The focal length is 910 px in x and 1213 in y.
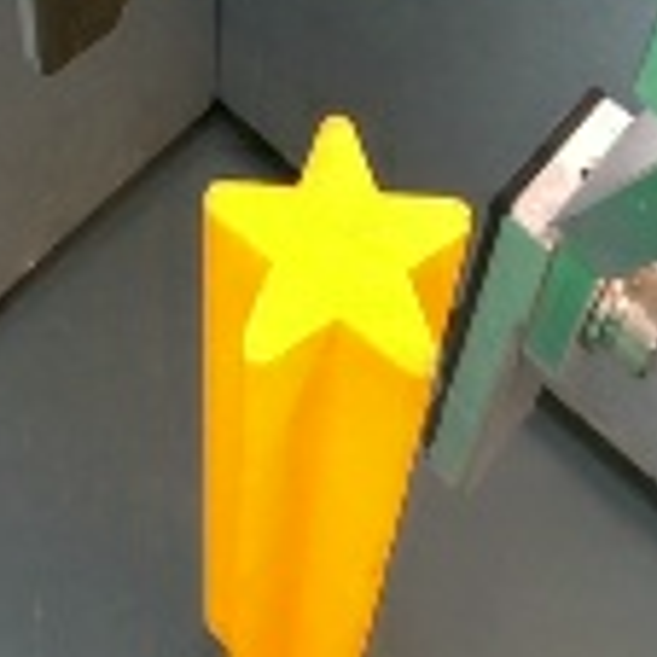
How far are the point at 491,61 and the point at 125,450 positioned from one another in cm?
17.7

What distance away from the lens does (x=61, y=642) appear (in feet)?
0.953

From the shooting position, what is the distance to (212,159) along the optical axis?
403mm

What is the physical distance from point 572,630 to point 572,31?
160mm

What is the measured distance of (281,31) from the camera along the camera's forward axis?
396mm

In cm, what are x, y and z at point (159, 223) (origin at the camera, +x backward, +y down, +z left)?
(-38.2, -3.3, 7.2)

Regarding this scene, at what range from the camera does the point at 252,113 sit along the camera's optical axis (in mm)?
405

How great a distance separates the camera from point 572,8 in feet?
1.147

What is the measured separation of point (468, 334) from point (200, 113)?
0.996 feet

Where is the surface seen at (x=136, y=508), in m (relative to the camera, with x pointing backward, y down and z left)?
(-0.317, 0.048, 0.068)

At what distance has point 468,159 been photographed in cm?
36.3

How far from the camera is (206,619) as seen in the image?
11.59 inches

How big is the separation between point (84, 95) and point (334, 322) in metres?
0.228

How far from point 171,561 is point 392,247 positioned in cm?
16.0

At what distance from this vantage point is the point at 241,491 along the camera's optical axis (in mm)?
191

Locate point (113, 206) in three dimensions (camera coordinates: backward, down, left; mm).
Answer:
(-383, -39, 92)

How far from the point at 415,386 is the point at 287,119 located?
239 millimetres

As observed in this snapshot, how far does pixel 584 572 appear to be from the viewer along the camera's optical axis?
1.072 feet
